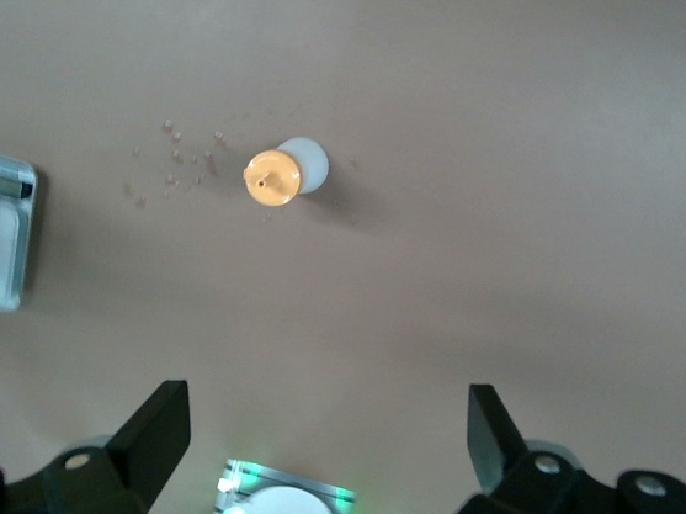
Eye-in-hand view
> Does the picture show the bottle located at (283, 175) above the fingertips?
yes
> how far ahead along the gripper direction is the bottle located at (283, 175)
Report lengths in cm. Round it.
roughly 30 cm
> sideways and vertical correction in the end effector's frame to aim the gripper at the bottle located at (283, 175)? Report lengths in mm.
left: 62 mm, then up: 68 mm
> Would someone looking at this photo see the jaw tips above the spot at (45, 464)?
yes
